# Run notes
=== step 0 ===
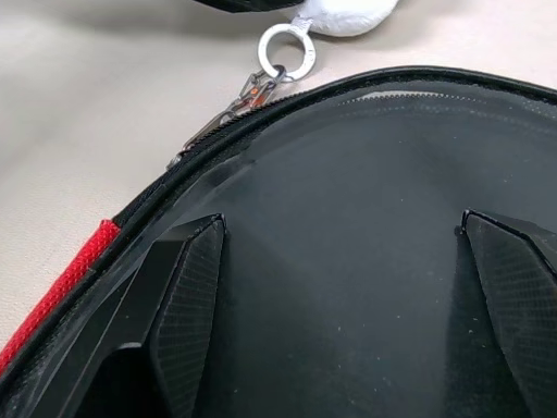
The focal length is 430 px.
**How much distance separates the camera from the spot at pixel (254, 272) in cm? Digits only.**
10.1

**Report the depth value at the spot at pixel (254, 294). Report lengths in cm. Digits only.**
9.8

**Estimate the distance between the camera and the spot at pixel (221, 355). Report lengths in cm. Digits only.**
9.0

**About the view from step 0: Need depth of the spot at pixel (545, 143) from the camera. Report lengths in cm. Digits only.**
11.2

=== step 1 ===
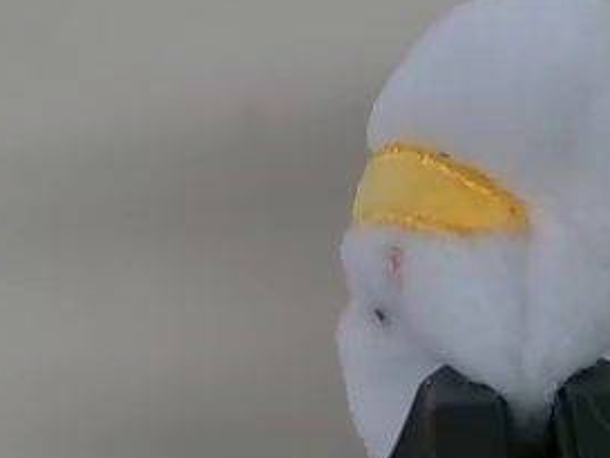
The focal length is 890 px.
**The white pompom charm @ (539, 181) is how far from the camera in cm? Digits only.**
8.6

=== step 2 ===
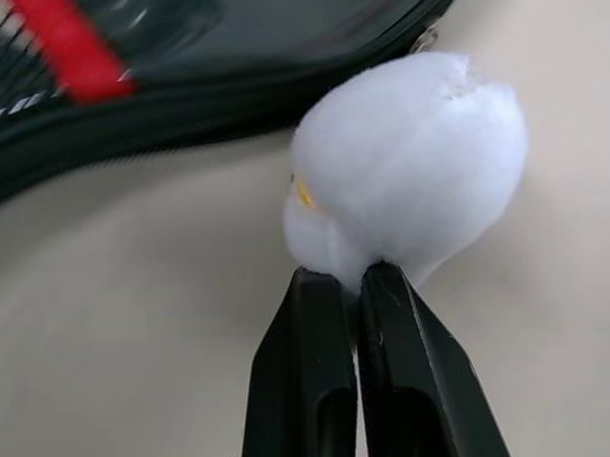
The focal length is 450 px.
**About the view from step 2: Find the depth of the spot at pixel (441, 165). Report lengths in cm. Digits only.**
7.1

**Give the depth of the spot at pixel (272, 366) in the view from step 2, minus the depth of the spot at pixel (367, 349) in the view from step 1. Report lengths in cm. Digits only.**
-3.2

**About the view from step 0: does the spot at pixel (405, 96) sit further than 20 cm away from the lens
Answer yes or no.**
no

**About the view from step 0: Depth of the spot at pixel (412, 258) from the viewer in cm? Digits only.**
10.0

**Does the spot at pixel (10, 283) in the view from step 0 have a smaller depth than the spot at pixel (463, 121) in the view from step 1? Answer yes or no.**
no

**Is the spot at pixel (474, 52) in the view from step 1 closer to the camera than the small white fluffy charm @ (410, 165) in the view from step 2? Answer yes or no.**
no

